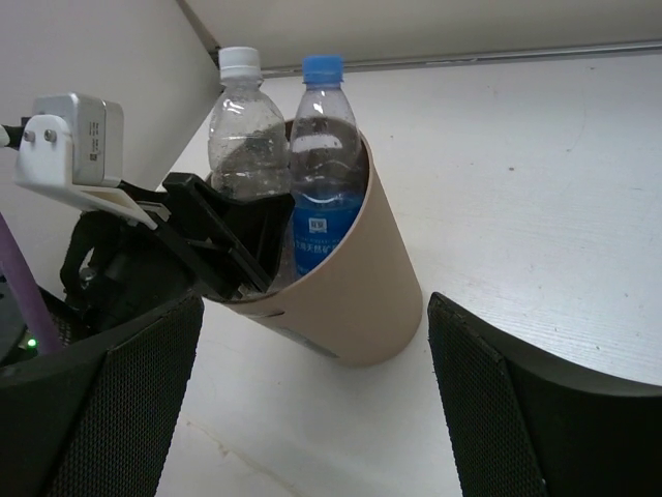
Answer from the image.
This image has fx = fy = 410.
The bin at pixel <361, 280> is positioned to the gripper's right.
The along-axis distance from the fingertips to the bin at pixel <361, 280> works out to 12 centimetres.
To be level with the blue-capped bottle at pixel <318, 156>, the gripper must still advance 18 centimetres.
